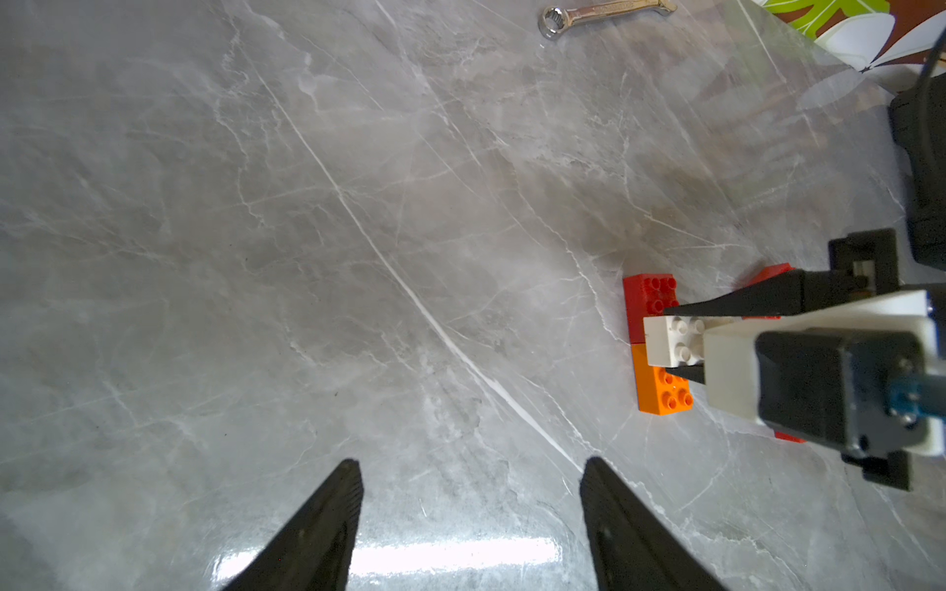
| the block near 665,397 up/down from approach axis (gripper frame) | down by 8.2 centimetres |
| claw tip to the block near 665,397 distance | 20.0 centimetres |
